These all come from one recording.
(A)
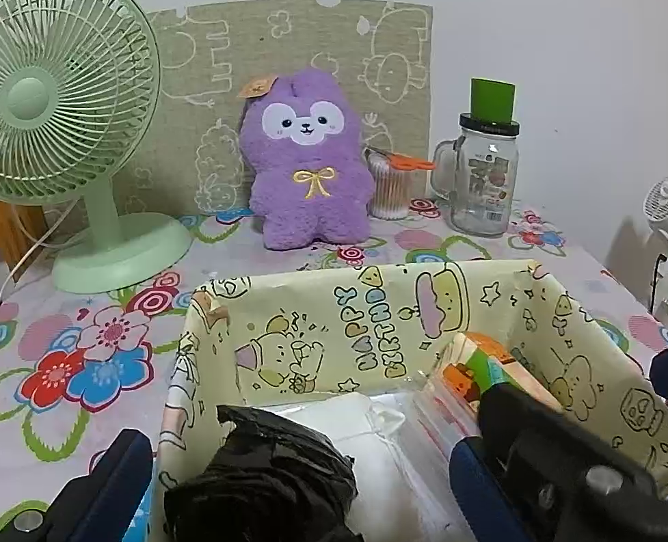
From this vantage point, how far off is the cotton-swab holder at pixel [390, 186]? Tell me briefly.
Estimated at 20.0 inches.

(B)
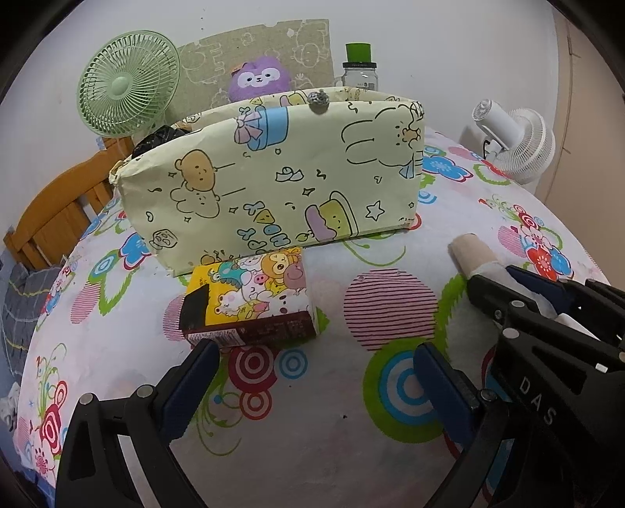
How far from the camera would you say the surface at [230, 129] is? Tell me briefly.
Around 3.9 inches.

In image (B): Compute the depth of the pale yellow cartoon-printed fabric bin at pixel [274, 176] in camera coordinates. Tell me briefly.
4.9 inches, roughly.

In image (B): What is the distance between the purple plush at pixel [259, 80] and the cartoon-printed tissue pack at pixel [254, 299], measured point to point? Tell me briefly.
Estimated: 19.2 inches.

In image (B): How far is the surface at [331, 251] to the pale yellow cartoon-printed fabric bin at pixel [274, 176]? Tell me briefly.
Straight line: 2.7 inches.

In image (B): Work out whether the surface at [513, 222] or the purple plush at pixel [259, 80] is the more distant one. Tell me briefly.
Looks like the purple plush at pixel [259, 80].

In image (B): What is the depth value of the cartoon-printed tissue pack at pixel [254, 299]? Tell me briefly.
Estimated at 4.7 inches.

